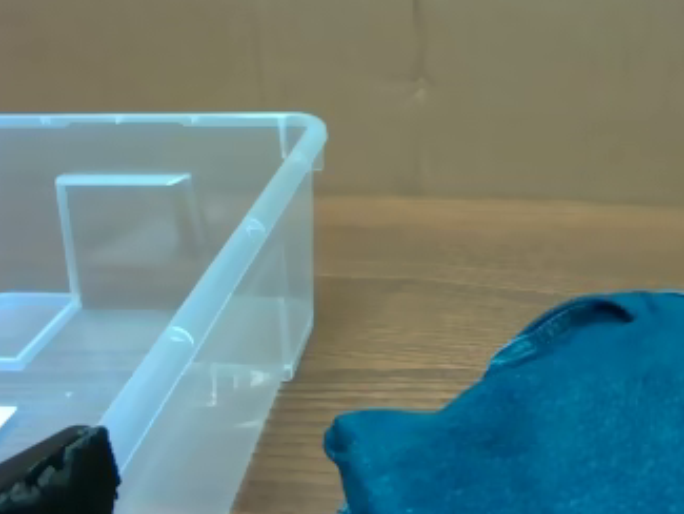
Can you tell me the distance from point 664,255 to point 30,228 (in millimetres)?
462

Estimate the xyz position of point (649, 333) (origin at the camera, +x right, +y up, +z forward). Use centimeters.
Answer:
(15.7, -4.0, 33.5)

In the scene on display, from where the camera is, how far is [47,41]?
688 millimetres

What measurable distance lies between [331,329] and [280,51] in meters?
0.29

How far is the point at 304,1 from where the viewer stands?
1.976ft

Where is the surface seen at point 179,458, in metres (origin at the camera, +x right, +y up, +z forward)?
(-0.060, -0.076, 0.274)

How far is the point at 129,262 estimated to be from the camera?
0.49 m

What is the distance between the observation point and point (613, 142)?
22.79 inches

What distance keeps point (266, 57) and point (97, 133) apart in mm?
220

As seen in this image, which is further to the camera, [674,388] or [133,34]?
[133,34]

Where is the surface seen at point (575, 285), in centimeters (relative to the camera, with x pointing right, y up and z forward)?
(16.9, -2.1, 47.9)

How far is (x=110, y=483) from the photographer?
10.2 centimetres

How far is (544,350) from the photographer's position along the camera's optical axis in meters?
0.36

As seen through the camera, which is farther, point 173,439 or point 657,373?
point 657,373

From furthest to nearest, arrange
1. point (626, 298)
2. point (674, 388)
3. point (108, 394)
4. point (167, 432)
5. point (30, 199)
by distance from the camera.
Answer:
point (30, 199), point (108, 394), point (626, 298), point (674, 388), point (167, 432)

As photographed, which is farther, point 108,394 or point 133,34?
point 133,34

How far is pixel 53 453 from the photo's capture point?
0.09 metres

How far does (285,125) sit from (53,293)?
222 millimetres

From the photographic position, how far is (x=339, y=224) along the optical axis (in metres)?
0.60

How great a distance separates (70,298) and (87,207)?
0.08 meters

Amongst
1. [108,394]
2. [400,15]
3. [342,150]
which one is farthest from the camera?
[342,150]

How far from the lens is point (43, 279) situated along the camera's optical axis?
0.52 meters

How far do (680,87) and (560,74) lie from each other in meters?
0.10
